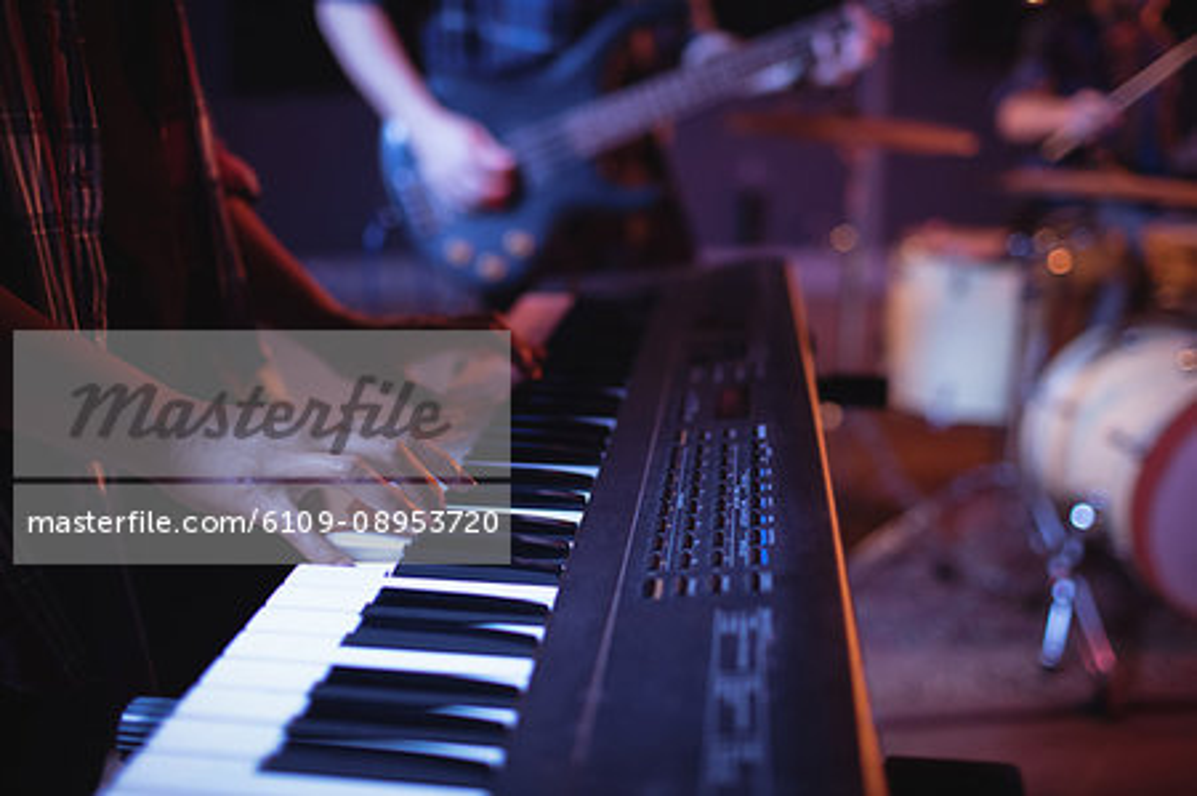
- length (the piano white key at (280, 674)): 13.8 centimetres
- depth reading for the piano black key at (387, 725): 54.3 centimetres
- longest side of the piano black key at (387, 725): 9.3 centimetres
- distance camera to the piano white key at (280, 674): 56.8 centimetres
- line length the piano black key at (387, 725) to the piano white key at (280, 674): 6.1 centimetres
